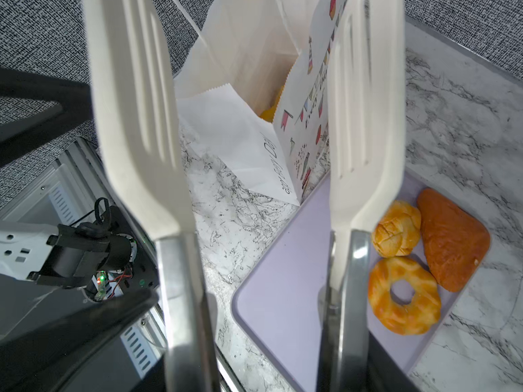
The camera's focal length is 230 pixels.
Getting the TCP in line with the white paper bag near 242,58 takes 4.0 cm left and 9.6 cm up.
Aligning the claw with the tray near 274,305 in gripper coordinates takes 0.2 cm left and 25.5 cm down.
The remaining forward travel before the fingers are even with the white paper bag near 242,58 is 27.3 cm.
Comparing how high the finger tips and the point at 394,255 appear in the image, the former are lower.
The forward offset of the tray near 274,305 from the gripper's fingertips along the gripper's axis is 20.1 cm.
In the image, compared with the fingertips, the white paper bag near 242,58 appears higher.
